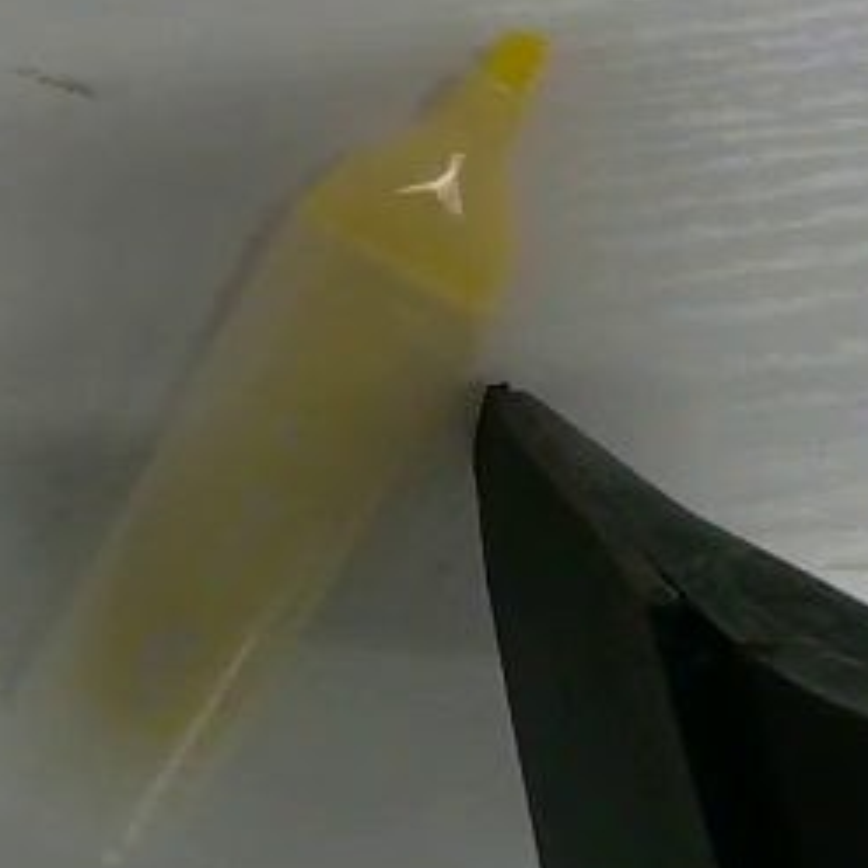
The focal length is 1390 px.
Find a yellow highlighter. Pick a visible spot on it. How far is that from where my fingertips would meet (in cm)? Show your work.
Where the fingertips would meet: at (199, 430), depth ~ 14.9 cm
Yellow highlighter: at (337, 362), depth ~ 14.8 cm
Forward = object depth - fingertip depth = 14.8 - 14.9 = -0.1 cm
Right of the fingertips ~ 1.5 cm
Down from the fingertips ~ -0.7 cm
Distance = sqrt(forward**2 + right**2 + down**2) = sqrt((-0.1)**2 + 1.5**2 + (-0.7)**2) = 1.7 cm
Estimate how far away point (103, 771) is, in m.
0.168
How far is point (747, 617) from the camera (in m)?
0.085
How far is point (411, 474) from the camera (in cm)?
15.4
